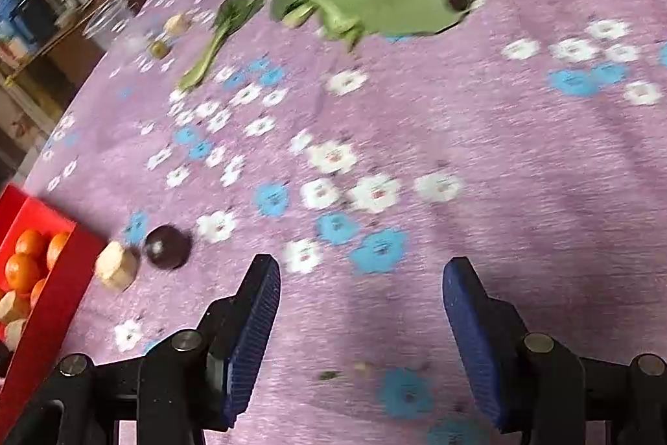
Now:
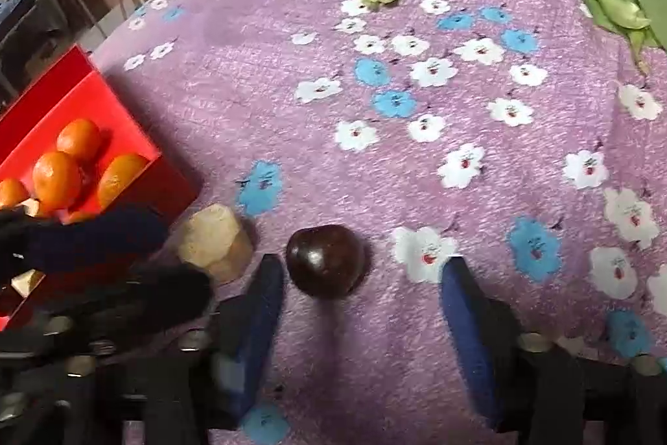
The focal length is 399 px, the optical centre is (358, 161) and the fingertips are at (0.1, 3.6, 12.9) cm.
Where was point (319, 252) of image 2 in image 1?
[159, 243]
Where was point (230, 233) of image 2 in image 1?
[119, 253]
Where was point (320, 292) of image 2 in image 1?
[169, 267]
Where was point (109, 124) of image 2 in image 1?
[47, 228]
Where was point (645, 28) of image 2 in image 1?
[356, 26]
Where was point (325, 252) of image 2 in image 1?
[162, 242]
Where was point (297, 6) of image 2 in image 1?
[145, 107]
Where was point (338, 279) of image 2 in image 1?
[170, 252]
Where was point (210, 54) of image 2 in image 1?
[99, 159]
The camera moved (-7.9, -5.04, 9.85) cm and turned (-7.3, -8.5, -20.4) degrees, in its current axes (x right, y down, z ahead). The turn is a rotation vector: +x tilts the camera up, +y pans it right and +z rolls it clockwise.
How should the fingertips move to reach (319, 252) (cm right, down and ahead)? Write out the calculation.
Match in image 1: (159, 243)
Lens distortion: large, but it mostly cancels out here
Corrected for the turn = (159, 243) rotated by (7.3, 8.5, 20.4) degrees = (222, 130)
Shift in y = 130 - 252 = -122 px
Pixels from centre = 130 - 161 = -31 px
Depth = (focal length * move down - pixels from centre * move ahead) / shift = (399 * (-5.04) - (-31) * 9.85) / (-122) = (-2010.96 - (-305.35)) / (-122) = -1705.61 / (-122) = 14.0 cm
Right of the camera = (x - centre x) * depth / focal length = (319 - 358) * 14.0 / 399 = -1.4 cm
Down from the camera = (y - centre y) * depth / focal length = (252 - 161) * 14.0 / 399 = 3.2 cm
From the fingertips = (right, down, depth) - fingertips = (-1.4, 3.2, 14.0) - (0.1, 3.6, 12.9) = (-1.5, -0.4, 1.1) cm
Is that point where the fingertips would close? maybe
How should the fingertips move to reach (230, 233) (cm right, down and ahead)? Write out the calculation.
Match in image 1: (119, 253)
Lens distortion: large, but it mostly cancels out here
Corrected for the turn = (119, 253) rotated by (7.3, 8.5, 20.4) degrees = (187, 126)
Shift in y = 126 - 233 = -107 px
Pixels from centre = 126 - 161 = -35 px
Depth = (focal length * move down - pixels from centre * move ahead) / shift = (399 * (-5.04) - (-35) * 9.85) / (-107) = (-2010.96 - (-344.75)) / (-107) = -1666.21 / (-107) = 15.6 cm
Right of the camera ~ -5.2 cm
Down from the camera ~ 3.0 cm
From the fingertips = (right, down, depth) - fingertips = (-5.2, 3.0, 15.6) - (0.1, 3.6, 12.9) = (-5.3, -0.6, 2.7) cm
Is that point where the fingertips would close? no
